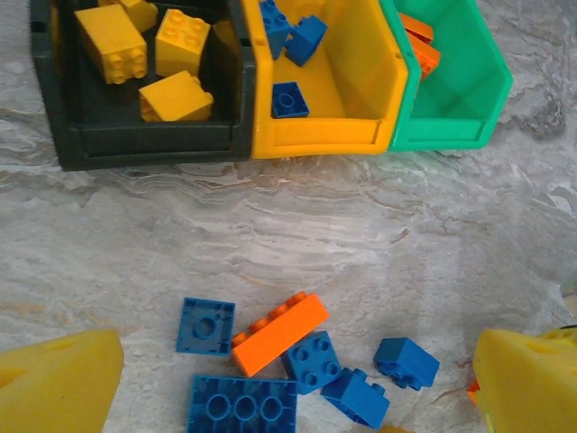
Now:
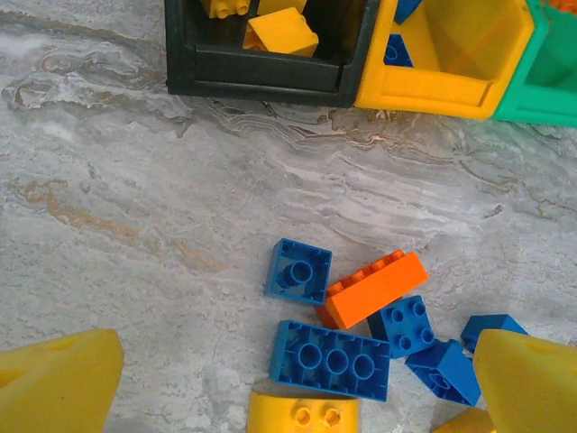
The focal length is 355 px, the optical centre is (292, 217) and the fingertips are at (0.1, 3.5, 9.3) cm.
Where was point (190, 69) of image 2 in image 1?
[80, 147]
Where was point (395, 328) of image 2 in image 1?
[301, 367]
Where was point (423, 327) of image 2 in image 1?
[329, 362]
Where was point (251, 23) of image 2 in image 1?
[143, 91]
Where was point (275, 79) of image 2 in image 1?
[168, 145]
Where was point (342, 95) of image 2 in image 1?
[236, 151]
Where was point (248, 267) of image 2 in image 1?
[160, 325]
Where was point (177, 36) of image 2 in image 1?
[59, 121]
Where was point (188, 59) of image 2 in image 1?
[76, 139]
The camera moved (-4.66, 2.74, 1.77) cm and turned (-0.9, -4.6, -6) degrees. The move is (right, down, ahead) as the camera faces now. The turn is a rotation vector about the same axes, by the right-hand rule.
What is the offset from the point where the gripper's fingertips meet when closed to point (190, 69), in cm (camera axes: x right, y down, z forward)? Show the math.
Same point in image 1: (80, 147)
Lens distortion: small
Without the rotation = (80, 147) rotated by (0.9, 4.6, 6) degrees = (125, 125)
Parallax in x = 125 − 190 = -65 px
Pixels from centre = 125 − 292 = -167 px
Depth = (focal length × move right − pixels from centre × move ahead) / parallax = (355 × (-4.66) − (-167) × 1.77) / (-65) = (-1654.3 − (-295.59)) / (-65) = -1358.71 / (-65) = 20.9 cm
Right of the camera = (x − centre x) × depth / focal length = (190 − 292) × 20.9 / 355 = -6.0 cm
Down from the camera = (y − centre y) × depth / focal length = (69 − 217) × 20.9 / 355 = -8.7 cm
Offset = (right, down, depth) − fingertips = (-6.0, -8.7, 20.9) − (0.1, 3.5, 9.3) = (-6.1, -12.2, 11.6) cm
Between the fingers? no
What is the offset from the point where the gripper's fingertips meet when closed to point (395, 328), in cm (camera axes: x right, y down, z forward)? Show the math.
Same point in image 1: (301, 367)
Lens distortion: small
Without the rotation = (301, 367) rotated by (0.9, 4.6, 6) degrees = (314, 363)
Parallax in x = 314 − 395 = -81 px
Pixels from centre = 314 − 292 = 22 px
Depth = (focal length × move right − pixels from centre × move ahead) / parallax = (355 × (-4.66) − 22 × 1.77) / (-81) = (-1654.3 − 38.94) / (-81) = -1693.24 / (-81) = 20.9 cm
Right of the camera = (x − centre x) × depth / focal length = (395 − 292) × 20.9 / 355 = 6.1 cm
Down from the camera = (y − centre y) × depth / focal length = (328 − 217) × 20.9 / 355 = 6.5 cm
Offset = (right, down, depth) − fingertips = (6.1, 6.5, 20.9) − (0.1, 3.5, 9.3) = (6.0, 3.0, 11.6) cm
Between the fingers? no
